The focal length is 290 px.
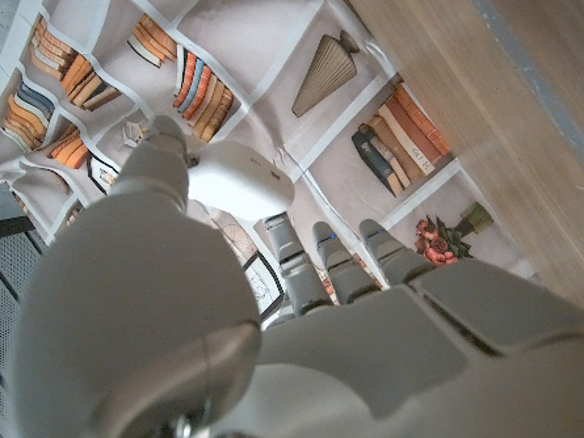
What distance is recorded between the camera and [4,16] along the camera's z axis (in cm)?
70.2

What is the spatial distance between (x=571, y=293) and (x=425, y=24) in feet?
1.16

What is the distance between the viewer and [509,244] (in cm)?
47.6

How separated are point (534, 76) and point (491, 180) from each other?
0.21 m

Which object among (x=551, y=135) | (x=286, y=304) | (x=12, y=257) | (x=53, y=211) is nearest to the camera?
(x=551, y=135)

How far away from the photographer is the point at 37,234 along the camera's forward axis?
53.82 inches

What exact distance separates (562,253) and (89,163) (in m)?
0.82

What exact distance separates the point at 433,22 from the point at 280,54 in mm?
292

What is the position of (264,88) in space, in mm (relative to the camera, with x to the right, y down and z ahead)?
(-52, -217, 539)

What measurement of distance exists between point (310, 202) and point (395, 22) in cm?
27.0

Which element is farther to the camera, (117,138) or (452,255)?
(117,138)

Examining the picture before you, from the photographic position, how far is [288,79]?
0.52 meters

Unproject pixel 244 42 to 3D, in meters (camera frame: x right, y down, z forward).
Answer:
(-0.085, -0.285, 0.524)

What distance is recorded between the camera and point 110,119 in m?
0.62

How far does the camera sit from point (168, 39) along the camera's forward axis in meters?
0.55

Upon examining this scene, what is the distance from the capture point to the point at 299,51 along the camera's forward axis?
502 millimetres

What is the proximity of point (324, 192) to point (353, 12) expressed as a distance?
25.3cm

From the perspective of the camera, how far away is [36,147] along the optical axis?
69.5 centimetres

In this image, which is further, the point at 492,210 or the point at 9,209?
the point at 9,209

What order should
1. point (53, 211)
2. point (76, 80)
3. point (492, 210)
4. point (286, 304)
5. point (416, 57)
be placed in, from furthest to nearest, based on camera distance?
point (53, 211) → point (76, 80) → point (286, 304) → point (492, 210) → point (416, 57)

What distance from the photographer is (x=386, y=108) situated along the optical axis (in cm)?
48.0

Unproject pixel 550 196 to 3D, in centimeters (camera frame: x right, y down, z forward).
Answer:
(23.7, -1.9, 28.8)
